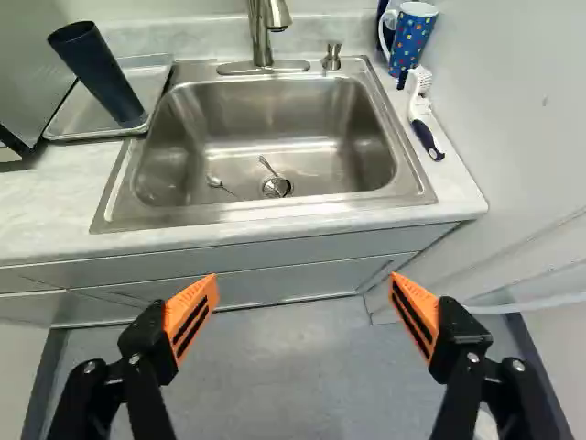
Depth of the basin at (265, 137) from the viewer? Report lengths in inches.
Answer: Its depth is about 28.6 in.
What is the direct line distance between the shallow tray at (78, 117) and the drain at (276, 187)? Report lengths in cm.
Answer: Approximately 51.6 cm.
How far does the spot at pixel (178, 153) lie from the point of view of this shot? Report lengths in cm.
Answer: Somewhere near 59.3 cm.
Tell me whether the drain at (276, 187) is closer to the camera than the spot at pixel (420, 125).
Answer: No.
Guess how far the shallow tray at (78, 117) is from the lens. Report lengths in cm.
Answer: Estimated at 51.4 cm.
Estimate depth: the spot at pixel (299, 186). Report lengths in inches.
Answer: Estimated at 27.1 in.
